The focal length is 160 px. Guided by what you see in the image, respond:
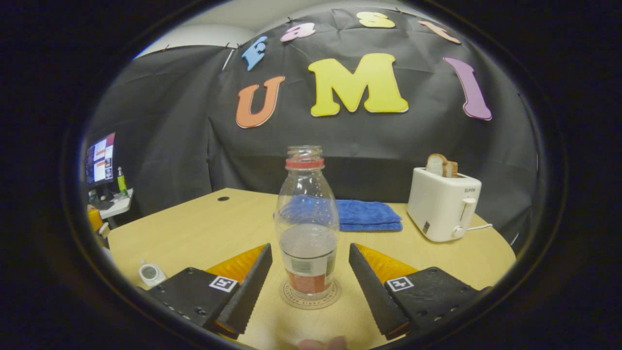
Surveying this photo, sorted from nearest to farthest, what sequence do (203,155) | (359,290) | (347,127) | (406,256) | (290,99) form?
(359,290)
(406,256)
(347,127)
(290,99)
(203,155)

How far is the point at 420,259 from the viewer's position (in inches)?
8.20

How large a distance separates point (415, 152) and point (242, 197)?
0.714 m

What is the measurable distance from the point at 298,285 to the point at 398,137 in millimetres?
487

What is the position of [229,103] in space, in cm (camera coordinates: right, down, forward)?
(-52.8, -54.9, 78.1)

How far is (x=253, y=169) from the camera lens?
71.9 cm

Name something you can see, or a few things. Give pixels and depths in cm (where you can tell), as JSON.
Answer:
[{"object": "wooden table", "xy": [194, 233], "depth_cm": 31.8}, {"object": "round coaster", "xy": [311, 297]}, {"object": "folded blue towel", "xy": [369, 215], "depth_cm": 38.4}, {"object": "black cloth wall", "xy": [160, 146]}, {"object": "water bottle", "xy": [306, 218]}, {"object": "white toaster", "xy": [443, 204], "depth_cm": 22.6}]

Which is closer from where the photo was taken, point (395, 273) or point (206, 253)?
point (395, 273)

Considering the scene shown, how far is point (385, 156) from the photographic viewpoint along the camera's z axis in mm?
448

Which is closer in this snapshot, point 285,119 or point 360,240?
point 360,240

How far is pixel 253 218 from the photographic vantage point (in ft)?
1.463

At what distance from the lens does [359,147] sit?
1.566ft

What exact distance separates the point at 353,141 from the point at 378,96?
201 mm

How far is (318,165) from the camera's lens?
118mm

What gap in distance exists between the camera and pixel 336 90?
1.554 feet

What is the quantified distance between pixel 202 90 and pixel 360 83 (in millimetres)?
1135

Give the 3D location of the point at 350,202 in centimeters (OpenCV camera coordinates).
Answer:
(12.5, 8.7, 48.8)

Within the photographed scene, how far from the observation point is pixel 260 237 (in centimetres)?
33.5
